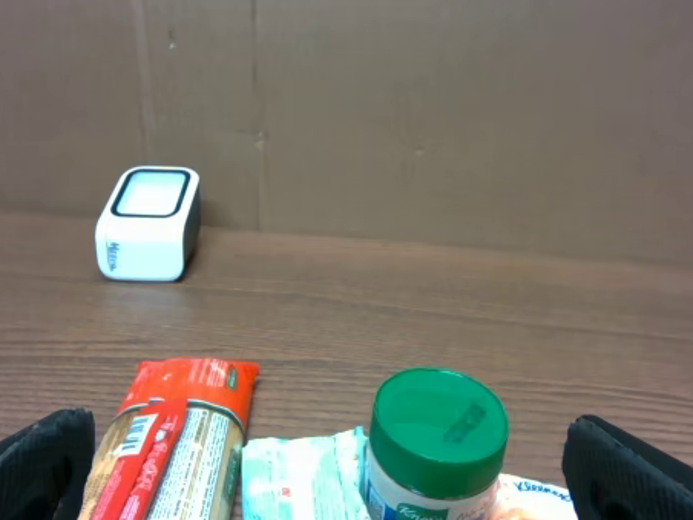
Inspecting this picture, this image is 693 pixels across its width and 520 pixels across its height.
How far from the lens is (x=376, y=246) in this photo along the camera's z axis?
0.611m

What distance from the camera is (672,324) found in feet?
1.548

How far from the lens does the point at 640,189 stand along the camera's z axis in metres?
0.567

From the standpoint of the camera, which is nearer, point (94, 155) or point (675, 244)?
point (675, 244)

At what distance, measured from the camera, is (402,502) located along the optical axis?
0.770 ft

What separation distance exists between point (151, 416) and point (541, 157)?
0.481 m

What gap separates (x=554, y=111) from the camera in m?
0.543

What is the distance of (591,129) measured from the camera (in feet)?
1.794

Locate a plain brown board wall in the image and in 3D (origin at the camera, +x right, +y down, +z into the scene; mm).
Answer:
[456, 105], at (121, -171, 553)

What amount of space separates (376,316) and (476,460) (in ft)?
0.826

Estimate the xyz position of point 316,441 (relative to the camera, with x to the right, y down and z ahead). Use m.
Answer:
(-0.018, 0.108, 0.297)

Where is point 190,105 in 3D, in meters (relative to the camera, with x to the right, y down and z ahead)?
(-0.187, -0.186, 0.589)

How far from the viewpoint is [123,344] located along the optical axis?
1.352ft

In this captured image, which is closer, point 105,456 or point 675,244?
point 105,456

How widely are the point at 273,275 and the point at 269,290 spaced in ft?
0.102

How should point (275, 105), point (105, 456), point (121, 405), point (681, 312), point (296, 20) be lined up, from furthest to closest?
point (275, 105), point (296, 20), point (681, 312), point (121, 405), point (105, 456)

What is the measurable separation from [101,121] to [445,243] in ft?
1.498

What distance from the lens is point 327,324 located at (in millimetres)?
454
